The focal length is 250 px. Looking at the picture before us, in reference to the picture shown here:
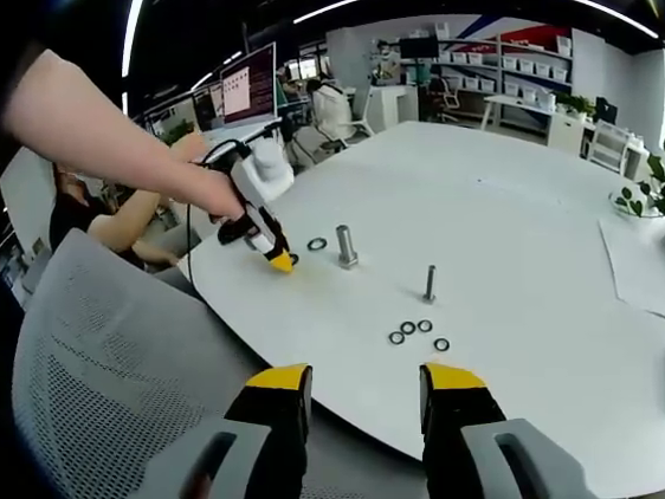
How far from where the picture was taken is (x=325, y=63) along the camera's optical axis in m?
3.78

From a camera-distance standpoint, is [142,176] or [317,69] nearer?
[142,176]

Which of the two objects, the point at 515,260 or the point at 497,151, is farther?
the point at 497,151

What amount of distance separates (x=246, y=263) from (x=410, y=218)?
320 millimetres

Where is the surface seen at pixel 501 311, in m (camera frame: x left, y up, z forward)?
(-0.217, -0.079, 0.261)

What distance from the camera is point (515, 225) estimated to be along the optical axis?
14.84 inches

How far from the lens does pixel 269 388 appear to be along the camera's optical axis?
87 mm

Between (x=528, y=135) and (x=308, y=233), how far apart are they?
4532mm

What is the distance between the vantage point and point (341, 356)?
0.896 feet

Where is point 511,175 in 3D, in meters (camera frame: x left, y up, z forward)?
(-0.479, 0.207, 0.526)

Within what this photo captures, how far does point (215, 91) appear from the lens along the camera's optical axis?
11.419 ft

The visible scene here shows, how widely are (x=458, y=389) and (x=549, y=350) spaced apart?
252 mm

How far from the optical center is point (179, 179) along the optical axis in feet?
0.85

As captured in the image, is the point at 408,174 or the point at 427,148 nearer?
the point at 408,174

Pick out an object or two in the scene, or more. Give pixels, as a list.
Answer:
- grey mesh chair [115, 364]

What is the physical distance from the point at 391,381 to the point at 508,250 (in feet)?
0.94

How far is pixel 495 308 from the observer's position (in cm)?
26.8

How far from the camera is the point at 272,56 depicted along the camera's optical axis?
1.941ft
